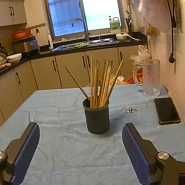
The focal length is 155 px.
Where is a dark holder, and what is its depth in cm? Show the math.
Location: (96, 116)
Endpoints: (85, 116), (109, 115)
Apparent size = √((109 - 85)² + (116 - 115)²) = 24 px
True size ≈ 7.3 cm
Distance from the camera = focal length · true size / apparent size = 155 · 7.3 / 24 = 47.1 cm
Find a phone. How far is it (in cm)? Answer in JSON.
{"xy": [166, 110], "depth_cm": 48.8}
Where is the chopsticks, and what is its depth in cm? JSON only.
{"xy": [99, 82], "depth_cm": 51.4}
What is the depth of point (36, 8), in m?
2.146
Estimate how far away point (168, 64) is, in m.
0.879
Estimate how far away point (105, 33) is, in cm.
215.6
